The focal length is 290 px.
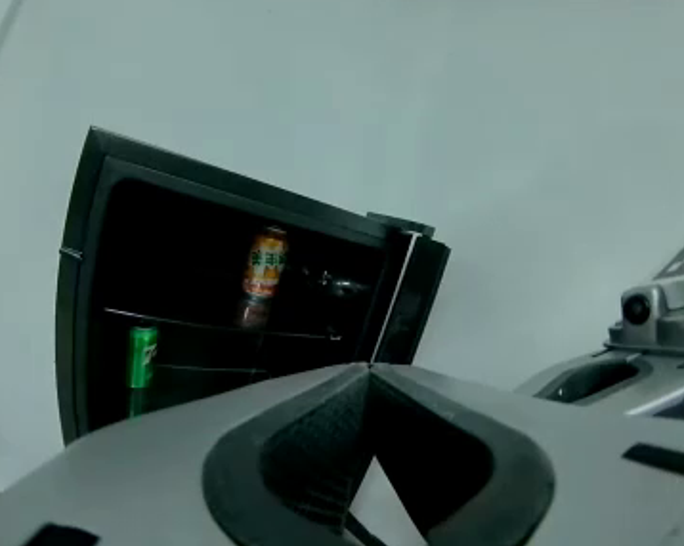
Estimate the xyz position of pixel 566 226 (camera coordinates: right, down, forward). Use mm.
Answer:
(458, -83, 489)

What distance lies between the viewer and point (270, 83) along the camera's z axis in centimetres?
54.1

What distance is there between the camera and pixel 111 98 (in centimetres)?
38.5

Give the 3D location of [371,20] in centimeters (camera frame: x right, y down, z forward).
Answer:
(7.2, -69.2, 61.1)

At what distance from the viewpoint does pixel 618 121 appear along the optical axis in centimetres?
39.3

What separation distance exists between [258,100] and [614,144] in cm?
76.2

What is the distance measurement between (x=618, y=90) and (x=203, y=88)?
2.875 feet

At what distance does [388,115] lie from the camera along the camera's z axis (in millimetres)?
736

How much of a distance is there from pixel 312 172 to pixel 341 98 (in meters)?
0.21

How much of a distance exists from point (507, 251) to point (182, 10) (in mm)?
841

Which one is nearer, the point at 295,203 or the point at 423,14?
the point at 295,203

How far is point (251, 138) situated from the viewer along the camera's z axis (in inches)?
22.21

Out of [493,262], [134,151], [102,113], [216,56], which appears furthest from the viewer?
[493,262]

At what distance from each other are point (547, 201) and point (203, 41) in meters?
0.79

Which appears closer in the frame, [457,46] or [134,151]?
[134,151]

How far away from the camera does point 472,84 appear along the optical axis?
1.979ft

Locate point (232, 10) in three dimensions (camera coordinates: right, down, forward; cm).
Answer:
(-24.2, -53.3, 43.6)

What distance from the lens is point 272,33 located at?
50.1 cm

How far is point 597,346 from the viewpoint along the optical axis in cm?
44.9

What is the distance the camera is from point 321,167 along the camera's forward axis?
680 mm

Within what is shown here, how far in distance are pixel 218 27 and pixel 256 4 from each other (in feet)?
0.35

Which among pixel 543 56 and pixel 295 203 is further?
pixel 543 56

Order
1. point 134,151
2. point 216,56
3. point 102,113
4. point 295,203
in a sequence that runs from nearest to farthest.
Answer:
point 134,151 < point 295,203 < point 102,113 < point 216,56
